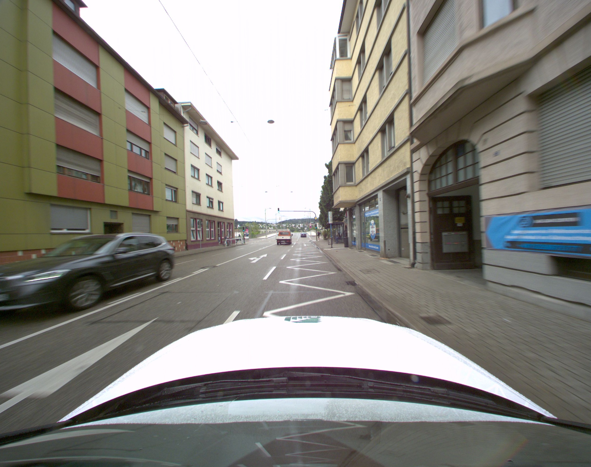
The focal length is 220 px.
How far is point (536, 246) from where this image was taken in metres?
3.89

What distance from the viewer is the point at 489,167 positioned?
478cm

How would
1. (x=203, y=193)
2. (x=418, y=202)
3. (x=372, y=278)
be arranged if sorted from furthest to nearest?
1. (x=203, y=193)
2. (x=418, y=202)
3. (x=372, y=278)

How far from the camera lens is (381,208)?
37.4 feet

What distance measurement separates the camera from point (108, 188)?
1431 cm

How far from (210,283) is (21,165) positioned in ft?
37.2

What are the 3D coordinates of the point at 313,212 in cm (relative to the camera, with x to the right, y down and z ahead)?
(268, -371, 4136)

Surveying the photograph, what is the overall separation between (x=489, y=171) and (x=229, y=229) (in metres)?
37.7

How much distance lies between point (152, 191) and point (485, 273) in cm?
2181

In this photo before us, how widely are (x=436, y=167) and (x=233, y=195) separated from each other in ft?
126

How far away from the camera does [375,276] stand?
720 cm

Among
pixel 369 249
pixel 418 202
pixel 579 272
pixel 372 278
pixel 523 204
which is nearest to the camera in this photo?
pixel 579 272

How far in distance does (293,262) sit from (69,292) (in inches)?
331

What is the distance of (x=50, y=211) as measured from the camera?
11.3 metres

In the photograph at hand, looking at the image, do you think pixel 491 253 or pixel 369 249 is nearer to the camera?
pixel 491 253

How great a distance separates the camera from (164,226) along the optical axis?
2032 centimetres

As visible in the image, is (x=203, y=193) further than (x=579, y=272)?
Yes

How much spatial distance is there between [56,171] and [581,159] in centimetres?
1869

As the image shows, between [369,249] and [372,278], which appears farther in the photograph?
[369,249]

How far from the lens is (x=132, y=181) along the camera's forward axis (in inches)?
678

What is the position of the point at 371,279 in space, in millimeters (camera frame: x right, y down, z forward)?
(2253, 1467, 6936)

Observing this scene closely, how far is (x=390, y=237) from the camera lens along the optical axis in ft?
34.9

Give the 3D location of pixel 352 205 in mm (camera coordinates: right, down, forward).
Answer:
(4323, -2151, 18166)
